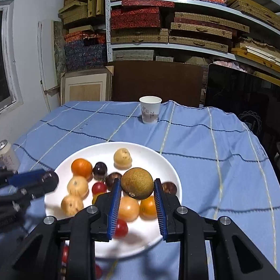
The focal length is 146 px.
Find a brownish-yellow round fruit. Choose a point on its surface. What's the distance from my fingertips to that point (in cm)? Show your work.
Where the fingertips would meet: at (138, 186), depth ≈ 12.9 cm
Brownish-yellow round fruit: at (137, 183), depth ≈ 11.1 cm
Forward = object depth − fingertip depth = 11.1 − 12.9 = -1.8 cm
Right of the fingertips ≈ -0.1 cm
Down from the fingertips ≈ -0.7 cm
Distance = √(forward² + right² + down²) = √((-1.8)² + (-0.1)² + (-0.7)²) = 1.9 cm
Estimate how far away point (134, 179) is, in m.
0.11
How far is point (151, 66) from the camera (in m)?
1.15
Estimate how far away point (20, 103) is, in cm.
101.5
